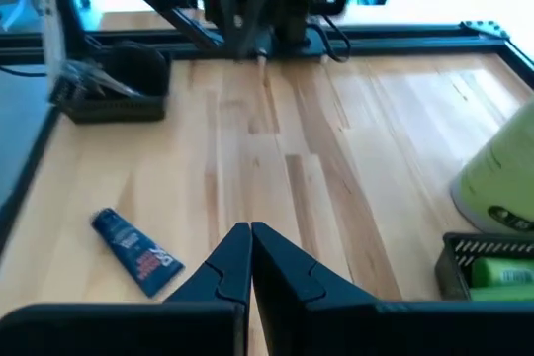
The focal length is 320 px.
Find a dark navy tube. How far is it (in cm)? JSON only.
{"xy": [152, 267], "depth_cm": 31.6}
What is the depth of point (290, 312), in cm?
6.4
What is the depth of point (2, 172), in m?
0.41
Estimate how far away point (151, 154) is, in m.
0.42
